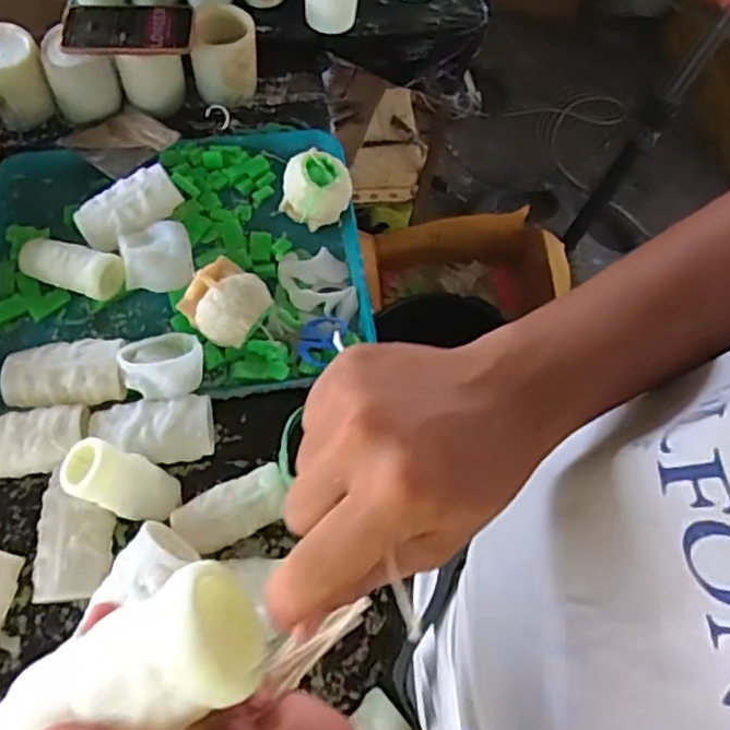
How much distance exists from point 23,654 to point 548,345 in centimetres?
58.2

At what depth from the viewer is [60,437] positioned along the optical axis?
66.1 centimetres

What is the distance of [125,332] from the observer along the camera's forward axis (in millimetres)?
760

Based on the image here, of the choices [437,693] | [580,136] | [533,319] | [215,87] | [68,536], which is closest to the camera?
[533,319]

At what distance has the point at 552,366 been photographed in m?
0.326

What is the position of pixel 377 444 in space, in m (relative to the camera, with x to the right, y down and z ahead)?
(0.004, 0.027, 0.268)

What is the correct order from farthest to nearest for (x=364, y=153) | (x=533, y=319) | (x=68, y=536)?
(x=364, y=153) → (x=68, y=536) → (x=533, y=319)

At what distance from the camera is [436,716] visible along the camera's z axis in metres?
0.489

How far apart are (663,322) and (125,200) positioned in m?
0.596

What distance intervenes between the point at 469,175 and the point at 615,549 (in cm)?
149.0

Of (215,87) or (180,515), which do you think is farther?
(215,87)

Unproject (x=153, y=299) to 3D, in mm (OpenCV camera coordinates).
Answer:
(-241, -77, 768)

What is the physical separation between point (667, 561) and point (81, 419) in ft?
1.821

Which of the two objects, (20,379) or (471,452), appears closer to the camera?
(471,452)

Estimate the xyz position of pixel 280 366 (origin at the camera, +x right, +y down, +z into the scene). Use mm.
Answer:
(-94, -3, 755)

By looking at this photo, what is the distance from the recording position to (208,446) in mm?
705

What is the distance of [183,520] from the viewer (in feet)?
2.175

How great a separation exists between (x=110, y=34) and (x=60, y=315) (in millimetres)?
349

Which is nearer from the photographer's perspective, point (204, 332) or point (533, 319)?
point (533, 319)

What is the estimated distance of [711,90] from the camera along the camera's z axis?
154.5 cm

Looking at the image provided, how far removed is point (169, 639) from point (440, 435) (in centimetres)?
13.4

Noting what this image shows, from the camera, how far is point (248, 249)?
0.803 meters

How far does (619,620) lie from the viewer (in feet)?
1.025
